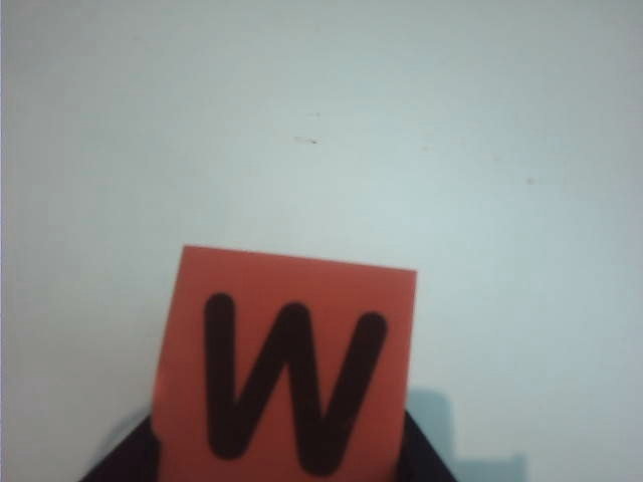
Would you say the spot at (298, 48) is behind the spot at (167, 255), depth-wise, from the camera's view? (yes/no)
yes
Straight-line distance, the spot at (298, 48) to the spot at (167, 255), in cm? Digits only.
15.3
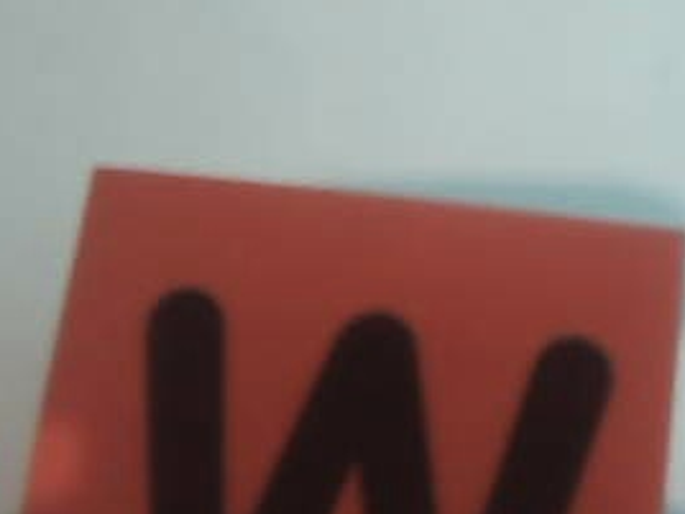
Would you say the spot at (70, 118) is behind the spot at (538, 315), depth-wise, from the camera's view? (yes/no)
yes
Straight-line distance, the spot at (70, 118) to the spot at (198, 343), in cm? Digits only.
14.4
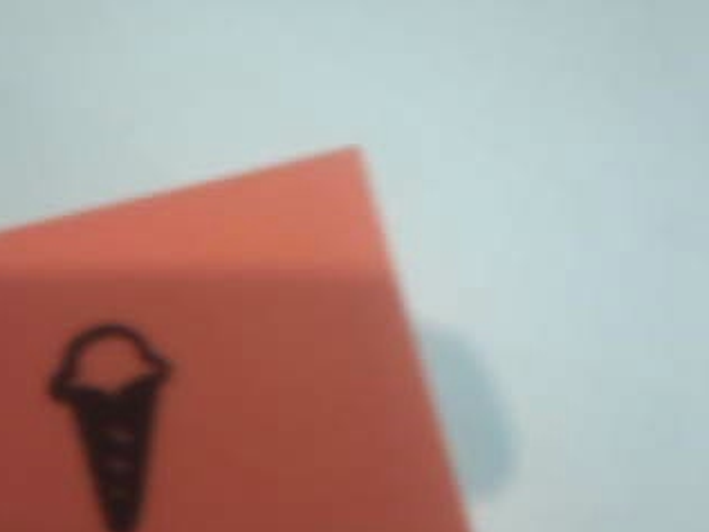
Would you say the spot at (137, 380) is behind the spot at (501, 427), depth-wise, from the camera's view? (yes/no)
no
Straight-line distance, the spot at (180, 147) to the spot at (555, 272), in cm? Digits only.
6.0
